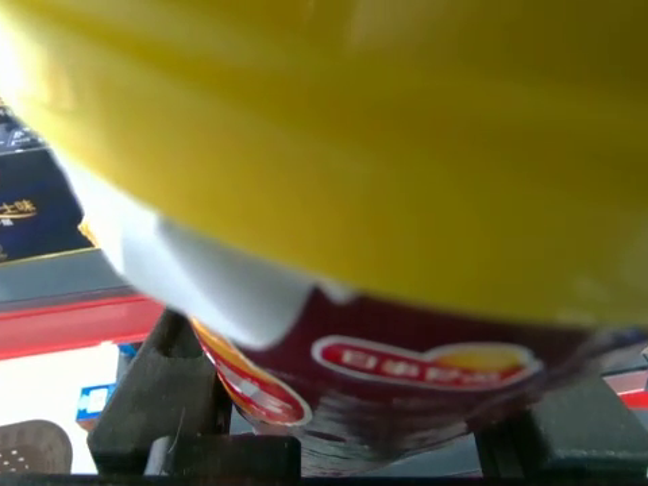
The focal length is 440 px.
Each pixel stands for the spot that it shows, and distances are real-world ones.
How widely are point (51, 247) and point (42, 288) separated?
0.110ft

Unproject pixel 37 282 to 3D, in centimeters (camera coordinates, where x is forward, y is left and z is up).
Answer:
(34.0, 22.8, -3.2)

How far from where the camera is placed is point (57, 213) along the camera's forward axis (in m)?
0.325

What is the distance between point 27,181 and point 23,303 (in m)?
0.098

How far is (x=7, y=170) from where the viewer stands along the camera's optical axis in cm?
29.1

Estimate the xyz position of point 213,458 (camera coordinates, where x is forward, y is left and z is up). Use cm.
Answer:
(6.5, 1.6, -3.2)

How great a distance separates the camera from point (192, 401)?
0.241 feet

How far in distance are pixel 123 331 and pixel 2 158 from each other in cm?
15.2

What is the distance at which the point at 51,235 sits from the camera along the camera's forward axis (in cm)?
33.8

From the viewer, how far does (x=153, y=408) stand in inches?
2.83

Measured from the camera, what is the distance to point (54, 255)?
1.158 ft

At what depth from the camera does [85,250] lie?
35.8 centimetres

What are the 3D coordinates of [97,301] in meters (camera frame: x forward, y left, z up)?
(0.336, 0.176, -0.046)

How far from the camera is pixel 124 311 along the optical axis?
0.339m

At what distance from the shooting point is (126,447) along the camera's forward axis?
66mm
